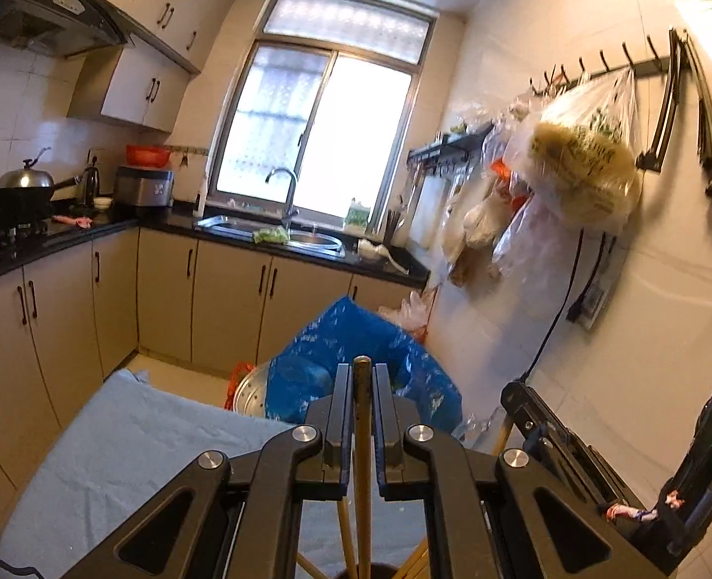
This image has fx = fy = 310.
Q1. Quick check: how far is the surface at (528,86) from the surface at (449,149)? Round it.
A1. roughly 0.5 metres

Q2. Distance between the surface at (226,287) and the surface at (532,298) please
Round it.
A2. roughly 1.2 metres

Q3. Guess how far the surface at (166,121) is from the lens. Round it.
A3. roughly 1.4 metres

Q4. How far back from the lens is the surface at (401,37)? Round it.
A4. roughly 1.6 metres

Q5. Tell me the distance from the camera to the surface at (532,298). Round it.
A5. roughly 0.6 metres

